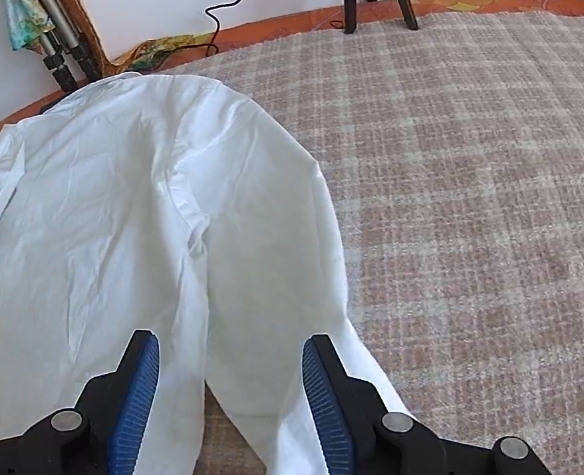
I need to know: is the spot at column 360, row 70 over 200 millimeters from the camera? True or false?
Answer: true
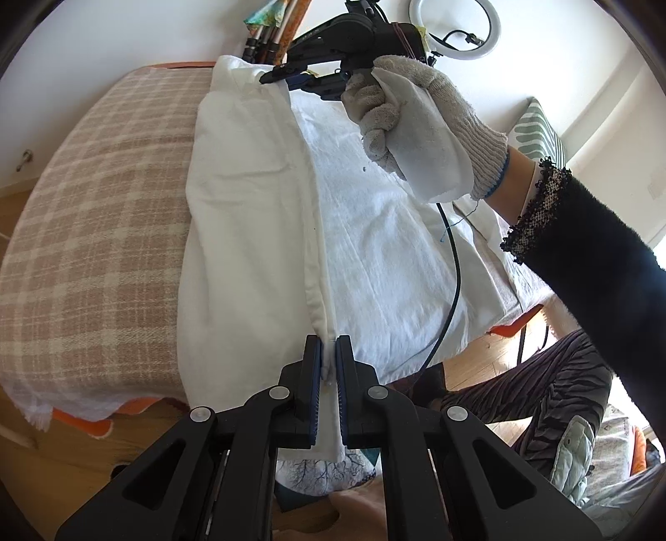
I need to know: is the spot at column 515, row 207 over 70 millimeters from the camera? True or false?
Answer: true
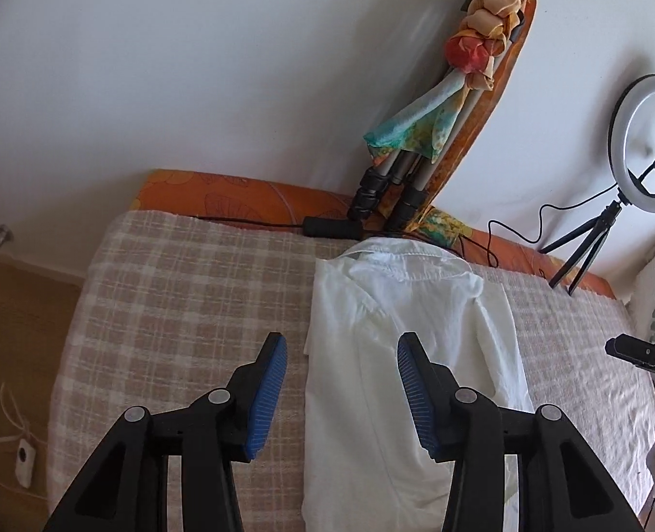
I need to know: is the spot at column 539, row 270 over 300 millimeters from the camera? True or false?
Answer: true
